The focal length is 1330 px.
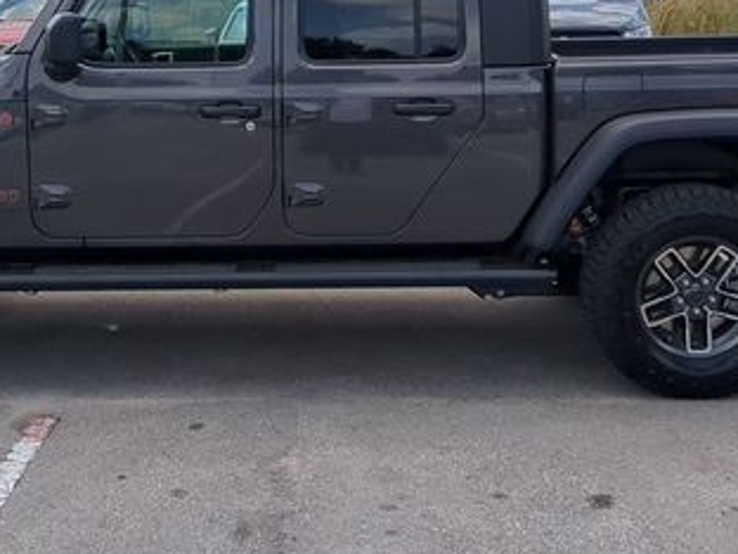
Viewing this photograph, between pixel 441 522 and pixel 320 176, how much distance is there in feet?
5.35

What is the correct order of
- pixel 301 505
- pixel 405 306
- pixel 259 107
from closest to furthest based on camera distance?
pixel 301 505
pixel 259 107
pixel 405 306

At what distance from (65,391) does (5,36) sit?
24.3ft

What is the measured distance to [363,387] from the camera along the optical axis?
565 centimetres

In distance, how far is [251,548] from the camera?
409 centimetres

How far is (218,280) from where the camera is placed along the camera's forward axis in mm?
5358

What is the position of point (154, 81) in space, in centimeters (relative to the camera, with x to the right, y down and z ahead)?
(-86, -78, 530)

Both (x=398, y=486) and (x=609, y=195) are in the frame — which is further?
(x=609, y=195)

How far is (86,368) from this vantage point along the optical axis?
591cm

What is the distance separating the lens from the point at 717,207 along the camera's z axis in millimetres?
5317

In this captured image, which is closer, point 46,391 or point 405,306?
point 46,391

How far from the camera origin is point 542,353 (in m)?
6.15

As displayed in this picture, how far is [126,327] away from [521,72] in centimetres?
243

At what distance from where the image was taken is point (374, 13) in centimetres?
538

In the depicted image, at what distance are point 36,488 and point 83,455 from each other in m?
0.33

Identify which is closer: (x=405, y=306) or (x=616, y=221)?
(x=616, y=221)

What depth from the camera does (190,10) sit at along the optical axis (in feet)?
17.7

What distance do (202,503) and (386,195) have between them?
5.10ft

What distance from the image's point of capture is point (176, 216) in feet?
17.7

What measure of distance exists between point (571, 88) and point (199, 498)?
7.10 ft

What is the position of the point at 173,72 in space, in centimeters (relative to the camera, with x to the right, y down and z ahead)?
(-79, -82, 532)

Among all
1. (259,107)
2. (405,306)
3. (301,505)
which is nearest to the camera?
(301,505)

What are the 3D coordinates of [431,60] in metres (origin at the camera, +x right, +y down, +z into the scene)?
(0.25, -0.87, 5.35)
